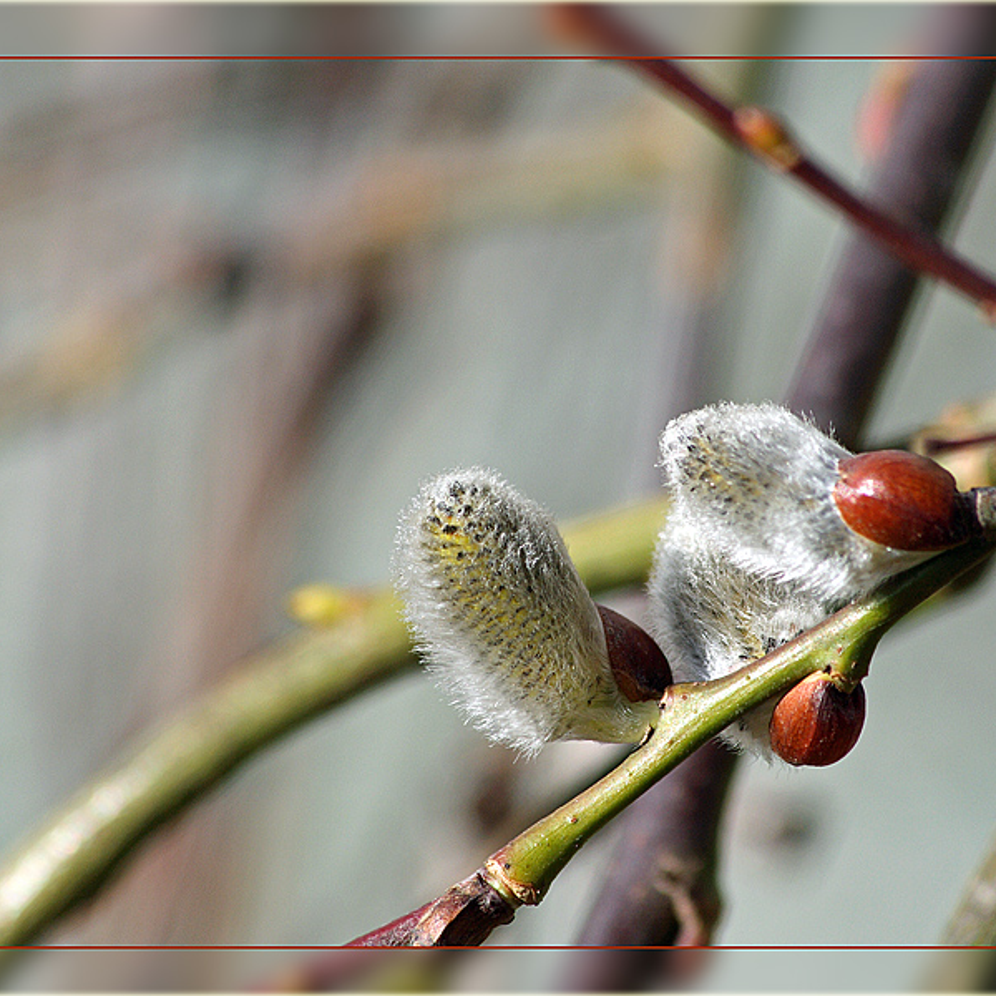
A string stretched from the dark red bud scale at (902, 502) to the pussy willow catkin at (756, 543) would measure 1.0 centimeters.
